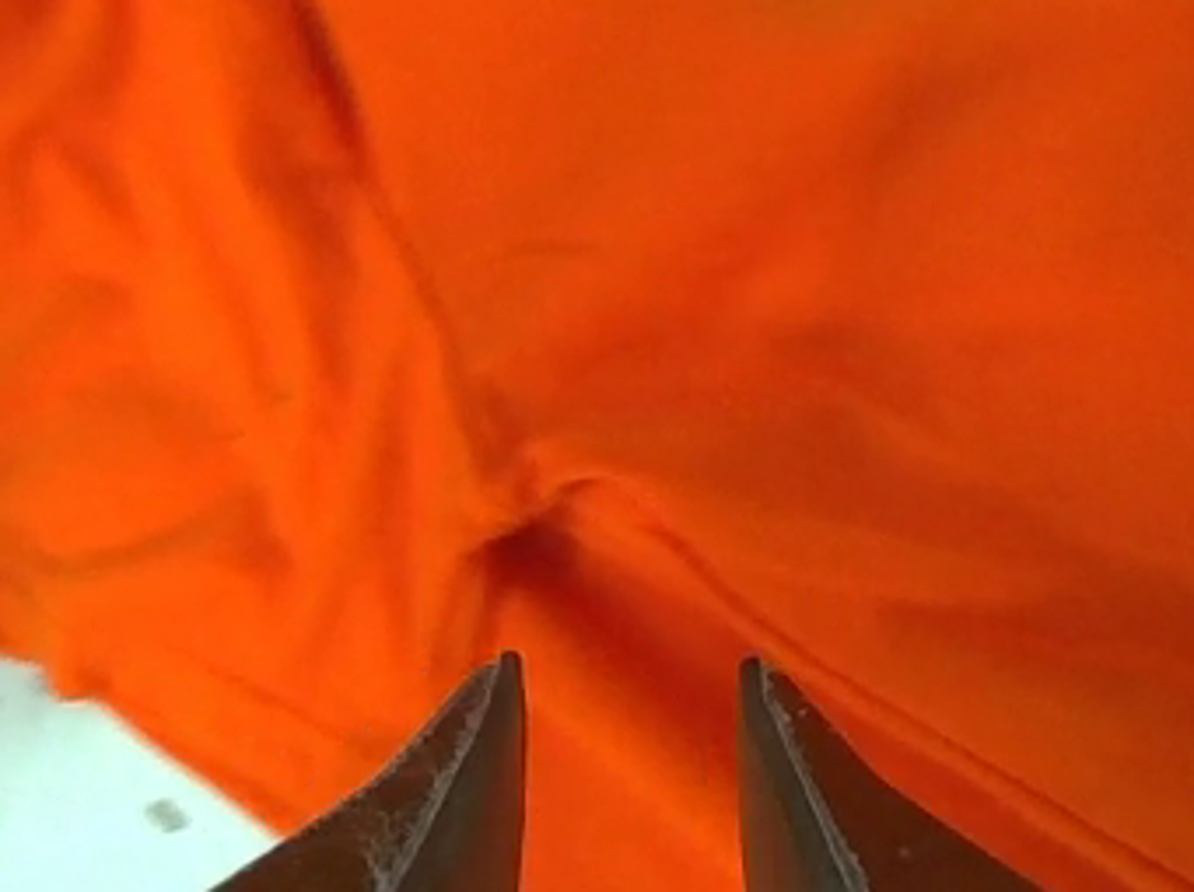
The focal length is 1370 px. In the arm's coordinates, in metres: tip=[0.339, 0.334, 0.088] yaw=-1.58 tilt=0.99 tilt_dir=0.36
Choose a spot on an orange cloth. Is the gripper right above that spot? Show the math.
Orange cloth: pixel (435, 225)
Where the gripper would land: (828, 659)
Gap right in the image ≈ -0.066 m
Gap up in the image ≈ 0.070 m
Image right, in the arm's axes = (cos(yaw), sin(yaw)) = (cos(-1.58), sin(-1.58)) = (-0.009, -1.000)
Image up, in the arm's axes = (-sin(yaw), cos(yaw)) = (1.000, -0.009)
Move = gap right × image right + gap up × image up = -0.066 × (-0.009, -1.000) + 0.070 × (1.000, -0.009) = (0.071, 0.065) m
Target = tip + move = (0.339, 0.334) + (0.071, 0.065) = (0.410, 0.399) m
Length of the move = √(0.071² + 0.065²) = 0.096 m
Lined up (within 0.02 m)? 0.096 ≥ 0.02, so no
